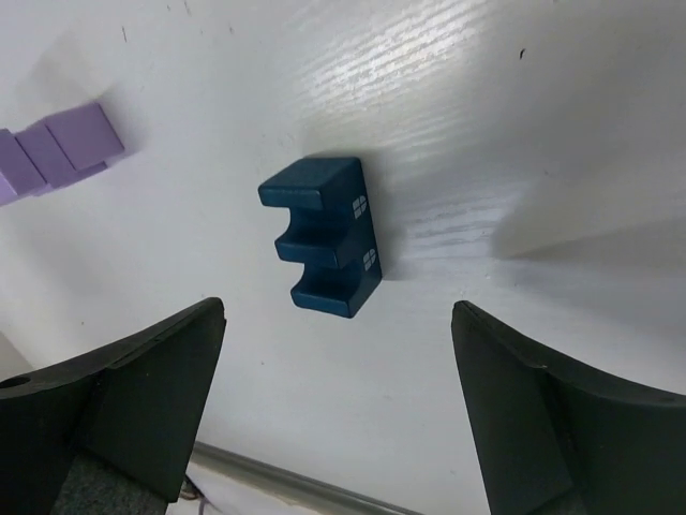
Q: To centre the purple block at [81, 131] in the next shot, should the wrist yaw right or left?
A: left
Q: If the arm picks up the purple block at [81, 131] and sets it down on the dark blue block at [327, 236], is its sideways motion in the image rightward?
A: yes
